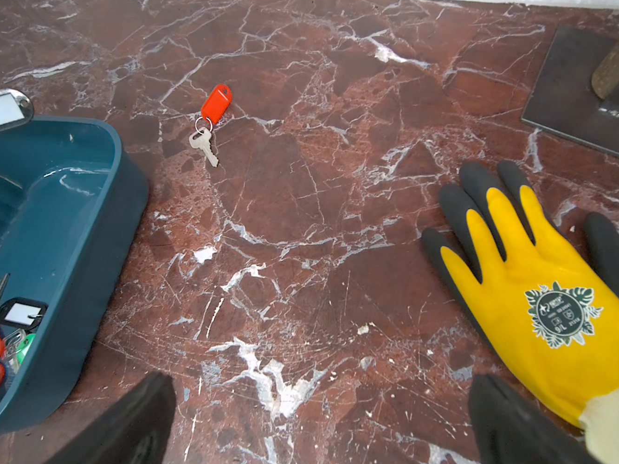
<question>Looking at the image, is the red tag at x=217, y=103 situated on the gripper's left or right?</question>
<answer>Left.</answer>
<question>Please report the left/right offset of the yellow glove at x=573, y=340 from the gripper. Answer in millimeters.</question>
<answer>171 mm to the right.</answer>
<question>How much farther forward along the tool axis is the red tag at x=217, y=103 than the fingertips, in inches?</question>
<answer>12.0 in.</answer>
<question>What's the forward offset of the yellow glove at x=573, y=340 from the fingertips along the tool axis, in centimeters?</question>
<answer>9.0 cm.</answer>
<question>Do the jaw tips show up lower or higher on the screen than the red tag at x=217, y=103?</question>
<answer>Lower.</answer>
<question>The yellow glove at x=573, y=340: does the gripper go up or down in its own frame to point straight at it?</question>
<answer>Down.</answer>
